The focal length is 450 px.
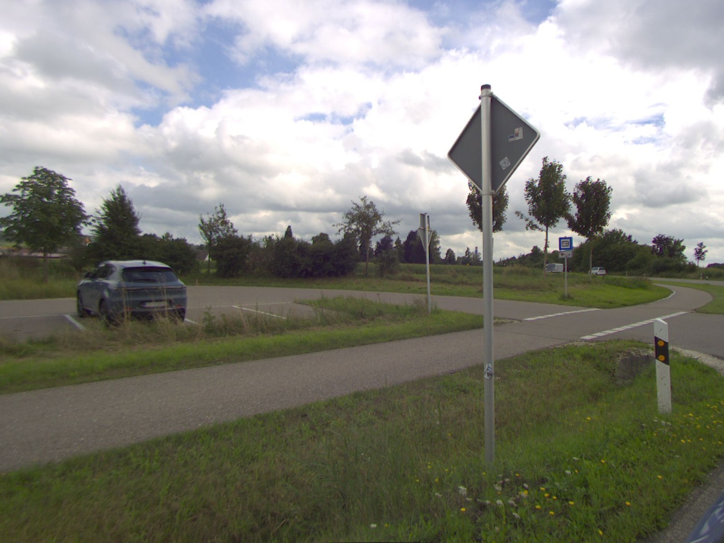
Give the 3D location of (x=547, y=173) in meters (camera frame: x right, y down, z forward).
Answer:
(10.08, -5.13, 23.97)

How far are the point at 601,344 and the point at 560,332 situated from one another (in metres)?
1.85

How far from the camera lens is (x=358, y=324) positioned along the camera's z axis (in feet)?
41.3

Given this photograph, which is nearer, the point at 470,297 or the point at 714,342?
the point at 714,342

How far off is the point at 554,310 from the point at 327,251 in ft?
56.1

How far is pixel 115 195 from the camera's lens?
31.9m

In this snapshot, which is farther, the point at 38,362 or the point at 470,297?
the point at 470,297

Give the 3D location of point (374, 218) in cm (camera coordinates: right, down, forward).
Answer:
(87, -350, 3084)

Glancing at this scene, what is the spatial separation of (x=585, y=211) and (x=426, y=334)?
23.2 metres

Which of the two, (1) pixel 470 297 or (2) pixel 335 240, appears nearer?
(1) pixel 470 297

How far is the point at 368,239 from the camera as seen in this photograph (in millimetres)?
30525

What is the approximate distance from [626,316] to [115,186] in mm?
32365

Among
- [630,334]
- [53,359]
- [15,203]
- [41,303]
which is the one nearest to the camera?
[53,359]

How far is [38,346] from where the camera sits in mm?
8591

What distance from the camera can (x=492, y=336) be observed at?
1034 cm

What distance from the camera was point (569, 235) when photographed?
810 inches

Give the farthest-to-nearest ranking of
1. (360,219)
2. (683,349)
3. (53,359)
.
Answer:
(360,219)
(683,349)
(53,359)

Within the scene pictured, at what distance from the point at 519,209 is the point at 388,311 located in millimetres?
14238

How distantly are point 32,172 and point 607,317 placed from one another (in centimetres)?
2357

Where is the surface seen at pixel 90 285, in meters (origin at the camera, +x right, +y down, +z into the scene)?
(-7.02, 0.34, 11.90)

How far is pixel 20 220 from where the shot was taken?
758 inches

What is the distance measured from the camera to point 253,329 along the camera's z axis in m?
11.2

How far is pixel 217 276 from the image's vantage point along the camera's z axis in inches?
1212
